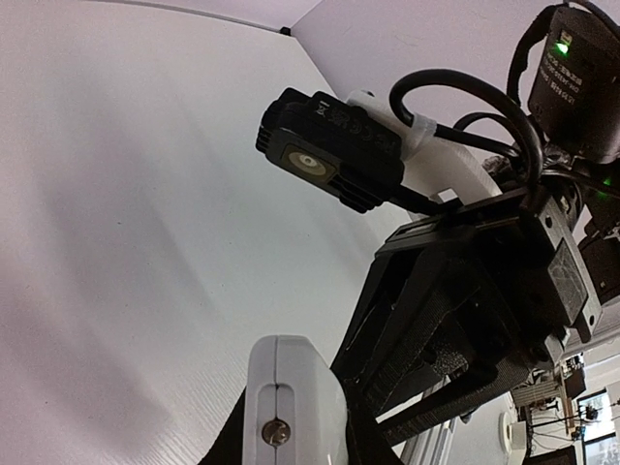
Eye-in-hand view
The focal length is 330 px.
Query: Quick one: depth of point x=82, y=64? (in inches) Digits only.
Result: 10.0
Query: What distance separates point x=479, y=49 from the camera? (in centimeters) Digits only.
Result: 53.7
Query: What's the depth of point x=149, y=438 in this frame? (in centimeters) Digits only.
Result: 17.8
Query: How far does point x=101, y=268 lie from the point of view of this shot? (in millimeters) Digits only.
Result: 208
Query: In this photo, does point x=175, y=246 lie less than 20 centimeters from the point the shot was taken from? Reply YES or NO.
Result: NO.
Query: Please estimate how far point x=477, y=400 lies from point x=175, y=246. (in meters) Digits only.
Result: 0.242
